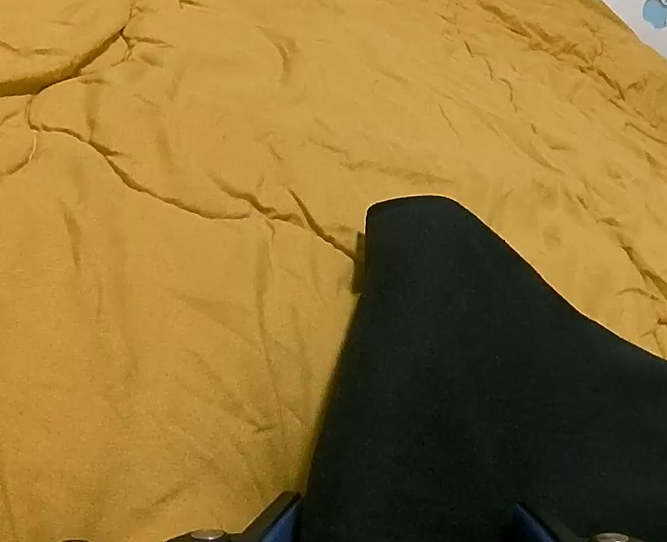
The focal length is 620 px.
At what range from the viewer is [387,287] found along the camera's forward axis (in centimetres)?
20.0

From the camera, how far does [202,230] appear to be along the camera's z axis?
0.204 metres

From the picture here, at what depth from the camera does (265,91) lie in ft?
1.024

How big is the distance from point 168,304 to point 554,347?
0.433 ft

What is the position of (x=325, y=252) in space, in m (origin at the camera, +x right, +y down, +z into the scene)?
(-0.003, -0.007, 0.224)

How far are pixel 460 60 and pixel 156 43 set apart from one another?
0.417m

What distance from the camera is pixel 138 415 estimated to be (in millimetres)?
138

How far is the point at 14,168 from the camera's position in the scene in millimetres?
189

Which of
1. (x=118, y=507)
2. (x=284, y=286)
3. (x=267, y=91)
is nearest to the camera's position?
(x=118, y=507)

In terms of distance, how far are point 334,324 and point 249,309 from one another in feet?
0.095

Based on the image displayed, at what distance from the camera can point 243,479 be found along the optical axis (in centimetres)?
14.0

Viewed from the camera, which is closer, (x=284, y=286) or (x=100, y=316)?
(x=100, y=316)

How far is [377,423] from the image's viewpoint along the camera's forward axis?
150 millimetres

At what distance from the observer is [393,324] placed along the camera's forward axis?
182mm

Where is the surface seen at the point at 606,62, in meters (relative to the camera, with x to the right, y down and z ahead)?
(0.565, -0.469, 1.176)

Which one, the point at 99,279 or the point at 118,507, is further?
the point at 99,279

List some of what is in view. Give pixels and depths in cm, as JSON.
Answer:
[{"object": "mustard-yellow quilted bedspread", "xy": [77, 148], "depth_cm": 21.2}]

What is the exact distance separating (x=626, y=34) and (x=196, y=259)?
57.58 inches
